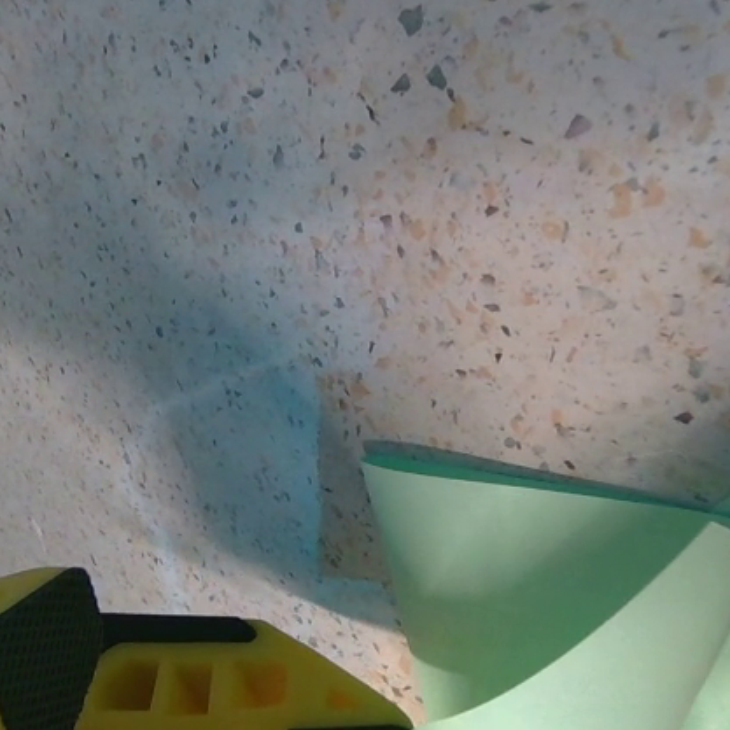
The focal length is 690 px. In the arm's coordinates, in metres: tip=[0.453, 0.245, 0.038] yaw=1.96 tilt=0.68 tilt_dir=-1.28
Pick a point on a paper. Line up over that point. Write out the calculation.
Paper: at (571, 610)
Where the gripper would land: (525, 509)
Offset right in the image ≈ 0.008 m
Offset up in the image ≈ -0.016 m
Image right, in the arm's axes = (cos(yaw), sin(yaw)) = (cos(1.96), sin(1.96)) = (-0.379, 0.925)
Image up, in the arm's axes = (-sin(yaw), cos(yaw)) = (-0.925, -0.379)
Move = offset right × image right + offset up × image up = 0.008 × (-0.379, 0.925) + (-0.016) × (-0.925, -0.379) = (0.012, 0.013) m
Target = tip + move = (0.453, 0.245) + (0.012, 0.013) = (0.465, 0.258) m
Length of the move = √(0.012² + 0.013²) = 0.018 m
Lined up before the move (within 0.02 m)? 0.018 < 0.02, so yes
